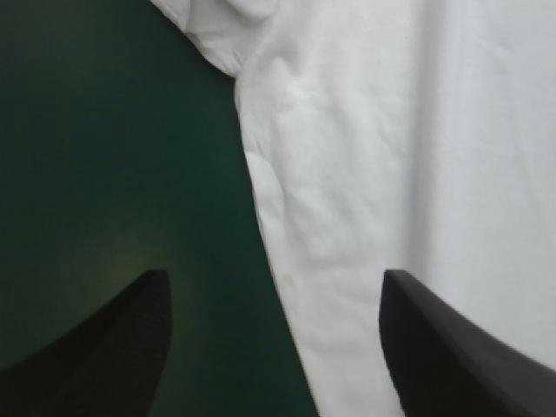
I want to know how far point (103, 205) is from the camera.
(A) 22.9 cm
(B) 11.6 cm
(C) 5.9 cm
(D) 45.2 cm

A

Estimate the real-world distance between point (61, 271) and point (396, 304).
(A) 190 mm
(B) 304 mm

A

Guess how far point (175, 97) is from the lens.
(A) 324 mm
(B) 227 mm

B

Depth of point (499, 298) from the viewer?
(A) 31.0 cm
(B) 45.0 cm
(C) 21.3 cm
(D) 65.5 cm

C

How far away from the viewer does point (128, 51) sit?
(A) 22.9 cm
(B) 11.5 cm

A

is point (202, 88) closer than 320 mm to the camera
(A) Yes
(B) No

A

